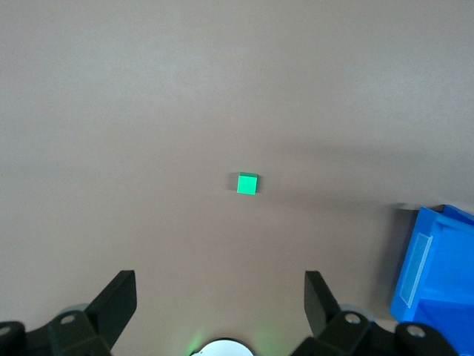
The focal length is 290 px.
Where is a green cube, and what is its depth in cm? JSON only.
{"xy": [247, 179], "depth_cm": 55.6}
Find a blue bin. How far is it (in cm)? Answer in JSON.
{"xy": [433, 296], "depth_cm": 60.7}
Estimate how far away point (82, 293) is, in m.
0.673
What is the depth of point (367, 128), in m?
0.538
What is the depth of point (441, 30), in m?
0.491
